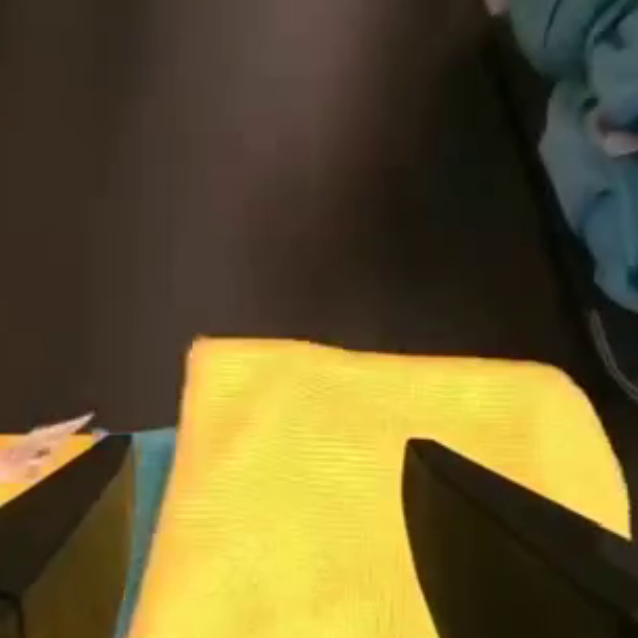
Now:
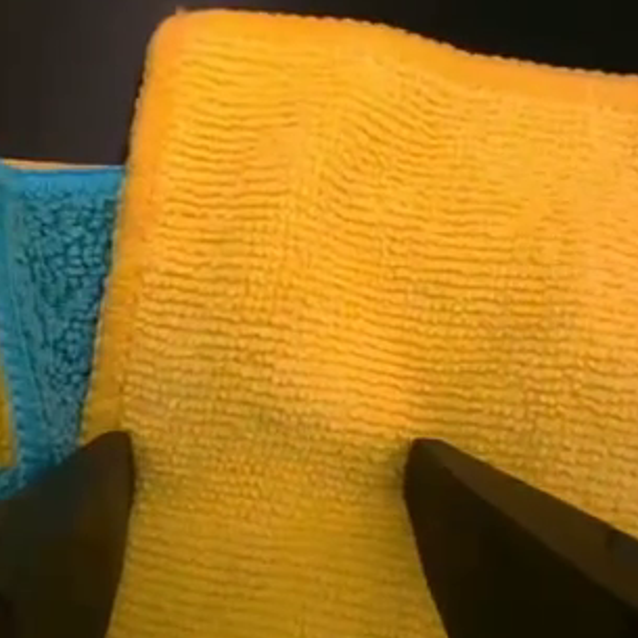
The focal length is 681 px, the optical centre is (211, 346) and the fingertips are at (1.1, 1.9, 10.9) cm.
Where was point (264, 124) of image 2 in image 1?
[246, 393]
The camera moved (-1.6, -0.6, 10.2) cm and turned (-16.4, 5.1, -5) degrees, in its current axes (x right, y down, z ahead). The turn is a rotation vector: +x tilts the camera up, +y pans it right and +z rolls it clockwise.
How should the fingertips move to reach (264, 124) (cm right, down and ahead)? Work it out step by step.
In image 1: (246, 393)
Lens distortion: small
With the camera's turn undone = (246, 393) rotated by (16.4, -5.1, 5) degrees = (189, 196)
Disparity in x = 189 - 264 = -75 px
Pixels from centre = 189 - 211 = -22 px
Depth = (focal length * move right - pixels from centre * move ahead) / disparity = (681 * (-1.6) - (-22) * 10.2) / (-75) = (-1089.6 - (-224.4)) / (-75) = -865.2 / (-75) = 11.5 cm
Right of the camera = (x - centre x) * depth / focal length = (264 - 211) * 11.5 / 681 = 0.9 cm
Down from the camera = (y - centre y) * depth / focal length = (124 - 346) * 11.5 / 681 = -3.7 cm
From the fingertips = (right, down, depth) - fingertips = (0.9, -3.7, 11.5) - (1.1, 1.9, 10.9) = (-0.2, -5.6, 0.6) cm
If I closed now, would that point be between the fingertips? no
